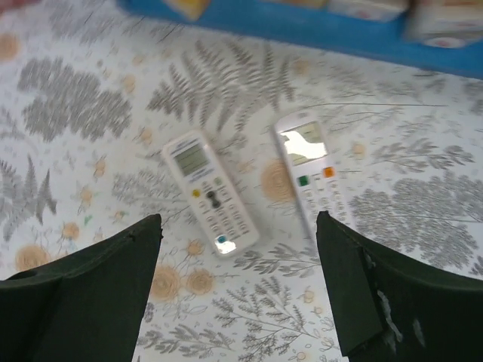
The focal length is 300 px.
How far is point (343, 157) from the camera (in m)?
0.31
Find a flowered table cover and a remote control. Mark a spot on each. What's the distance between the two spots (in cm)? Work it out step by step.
Flowered table cover: pixel (101, 83), depth: about 31.7 cm
Remote control: pixel (205, 184), depth: about 29.8 cm
Difference across the image: about 15.8 cm
Depth difference = 31.7 - 29.8 = 1.9 cm
Distance = sqrt(difference across the image^2 + depth difference^2) = sqrt(15.8^2 + 1.9^2) = 15.9 cm
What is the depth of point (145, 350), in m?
0.33
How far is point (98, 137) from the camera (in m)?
0.32
